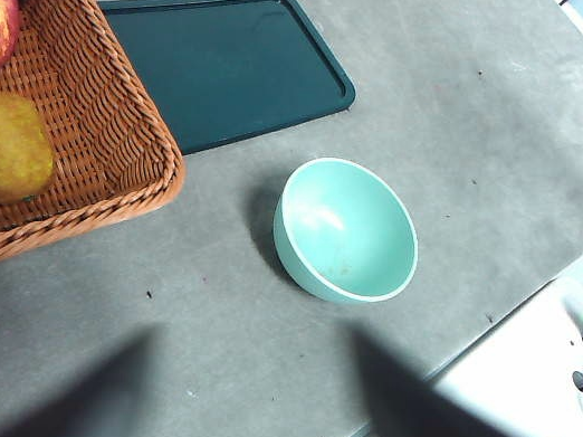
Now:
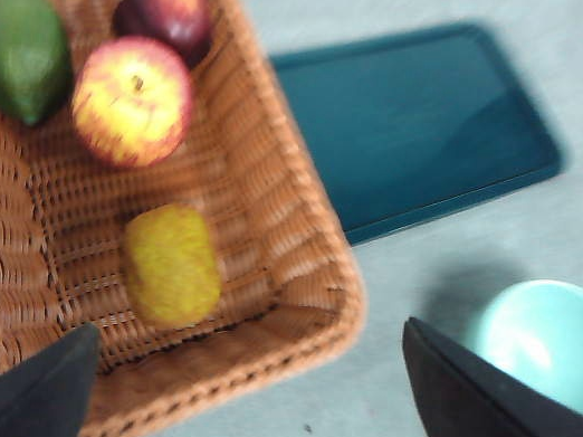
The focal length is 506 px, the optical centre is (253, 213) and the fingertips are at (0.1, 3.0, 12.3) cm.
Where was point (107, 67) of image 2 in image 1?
out of view
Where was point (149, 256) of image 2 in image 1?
out of view
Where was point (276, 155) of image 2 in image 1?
[102, 59]
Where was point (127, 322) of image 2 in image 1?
out of view
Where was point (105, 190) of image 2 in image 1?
out of view
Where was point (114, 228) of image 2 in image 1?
out of view
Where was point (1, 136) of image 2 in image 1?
out of view
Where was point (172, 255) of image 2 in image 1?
[3, 127]
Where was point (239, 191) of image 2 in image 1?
[72, 104]
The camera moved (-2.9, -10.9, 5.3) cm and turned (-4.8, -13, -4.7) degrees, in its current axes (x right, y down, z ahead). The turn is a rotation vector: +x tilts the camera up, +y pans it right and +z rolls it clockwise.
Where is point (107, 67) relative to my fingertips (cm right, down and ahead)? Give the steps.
In image 1: out of view, so can't triangulate
Estimated depth ≈ 27.9 cm
Right of the camera = (x − centre x) × depth / focal length = (107 − 253) × 27.9 / 506 = -8.1 cm
Down from the camera = (y − centre y) × depth / focal length = (67 − 213) × 27.9 / 506 = -8.1 cm
Offset = (right, down, depth) − fingertips = (-8.1, -8.1, 27.9) − (0.1, 3.0, 12.3) = (-8.2, -11.1, 15.6) cm
Between the fingers? no
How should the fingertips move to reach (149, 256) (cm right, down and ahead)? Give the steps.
In image 1: out of view, so can't triangulate
Estimated depth ≈ 27.3 cm
Right of the camera = (x − centre x) × depth / focal length = (149 − 253) × 27.3 / 506 = -5.6 cm
Down from the camera = (y − centre y) × depth / focal length = (256 − 213) × 27.3 / 506 = 2.3 cm
Offset = (right, down, depth) − fingertips = (-5.6, 2.3, 27.3) − (0.1, 3.0, 12.3) = (-5.7, -0.7, 15.0) cm
Between the fingers? no
